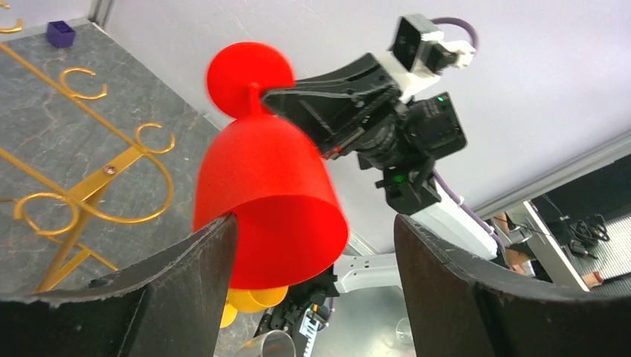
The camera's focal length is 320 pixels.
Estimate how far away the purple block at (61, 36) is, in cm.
62.8
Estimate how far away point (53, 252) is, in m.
0.48
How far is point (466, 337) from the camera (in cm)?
7.5
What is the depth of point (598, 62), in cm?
59.0
